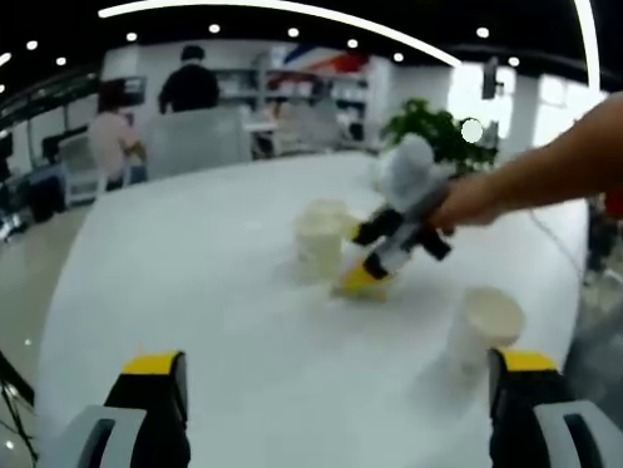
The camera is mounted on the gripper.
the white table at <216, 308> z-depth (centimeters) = 33.8
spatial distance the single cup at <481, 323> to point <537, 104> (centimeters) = 567.9
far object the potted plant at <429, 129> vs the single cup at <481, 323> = potted plant
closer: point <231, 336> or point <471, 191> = point <471, 191>
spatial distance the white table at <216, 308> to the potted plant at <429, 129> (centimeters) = 71.1
